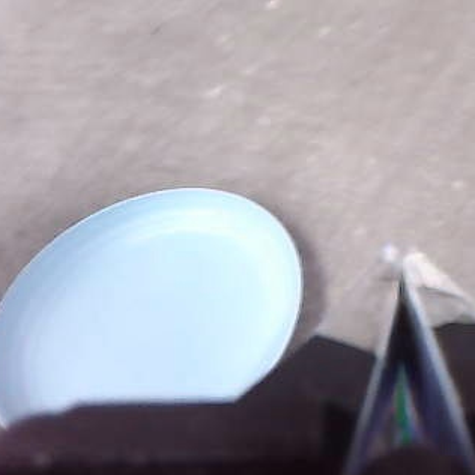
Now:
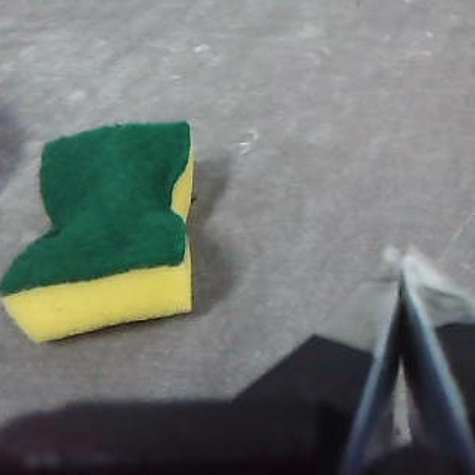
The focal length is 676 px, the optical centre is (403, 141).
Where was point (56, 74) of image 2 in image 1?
[339, 197]
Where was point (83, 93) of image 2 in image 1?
[364, 230]
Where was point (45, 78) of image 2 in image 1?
[331, 201]
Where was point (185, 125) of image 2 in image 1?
hidden
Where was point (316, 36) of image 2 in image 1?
out of view
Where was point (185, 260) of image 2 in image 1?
out of view
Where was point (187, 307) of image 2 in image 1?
out of view
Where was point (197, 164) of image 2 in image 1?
hidden
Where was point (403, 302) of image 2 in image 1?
on the gripper
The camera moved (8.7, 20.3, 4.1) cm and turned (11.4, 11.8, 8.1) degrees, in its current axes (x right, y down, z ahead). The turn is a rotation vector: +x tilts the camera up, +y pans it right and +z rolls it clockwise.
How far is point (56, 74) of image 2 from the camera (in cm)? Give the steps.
Match in image 1: (339, 197)
Lens distortion: small
Without the rotation = (339, 197) rotated by (-11.4, -11.8, -8.1) degrees = (208, 362)
Shift in y = 362 - 74 = 288 px
Pixels from centre = 362 - 141 = 221 px
Depth = (focal length × move down - pixels from centre × move ahead) / shift = (676 × 20.3 - 221 × 4.1) / 288 = (13722.8 - 906.1) / 288 = 12816.7 / 288 = 44.5 cm
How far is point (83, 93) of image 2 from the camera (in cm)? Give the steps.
Match in image 1: (364, 230)
Lens distortion: small
Without the rotation = (364, 230) rotated by (-11.4, -11.8, -8.1) degrees = (239, 393)
Shift in y = 393 - 93 = 300 px
Pixels from centre = 393 - 141 = 252 px
Depth = (focal length × move down - pixels from centre × move ahead) / shift = (676 × 20.3 - 252 × 4.1) / 300 = (13722.8 - 1033.2) / 300 = 12689.6 / 300 = 42.3 cm
